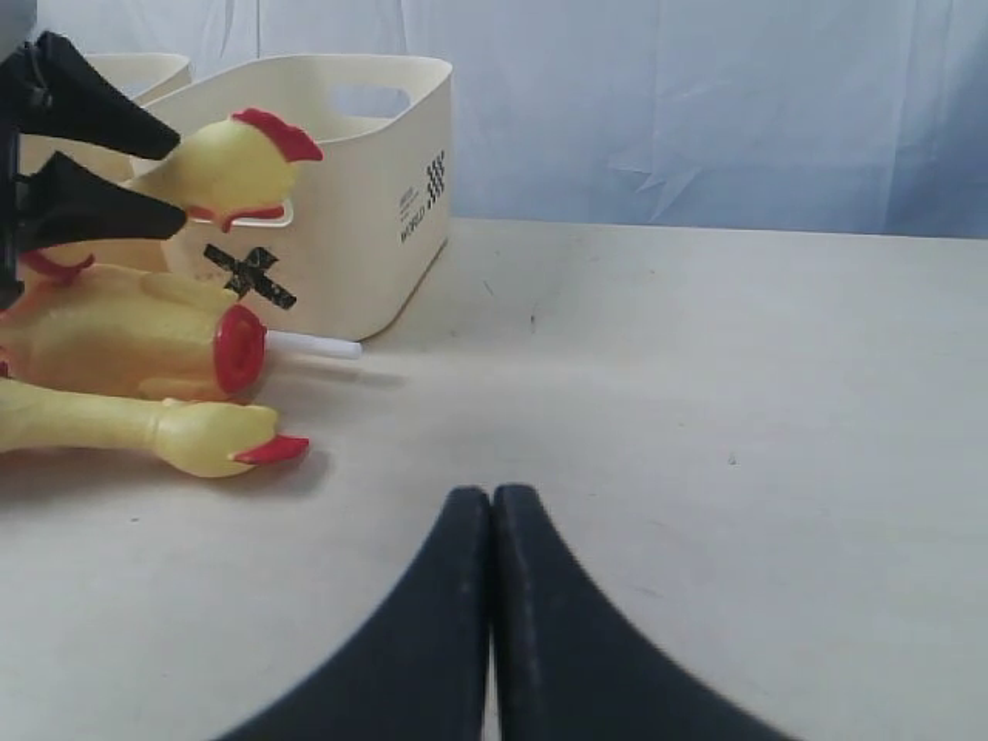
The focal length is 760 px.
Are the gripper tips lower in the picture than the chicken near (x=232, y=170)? Yes.
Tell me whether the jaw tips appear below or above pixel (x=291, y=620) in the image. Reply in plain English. In the image, the jaw tips are above pixel (x=291, y=620).
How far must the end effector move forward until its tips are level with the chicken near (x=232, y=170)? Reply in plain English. In the gripper's forward direction, the gap from the tips to the chicken near (x=232, y=170) measures 27.7cm.
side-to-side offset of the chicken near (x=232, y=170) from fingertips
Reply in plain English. Seen from the wrist camera, the chicken near (x=232, y=170) is offset from the fingertips by 12.2cm left.
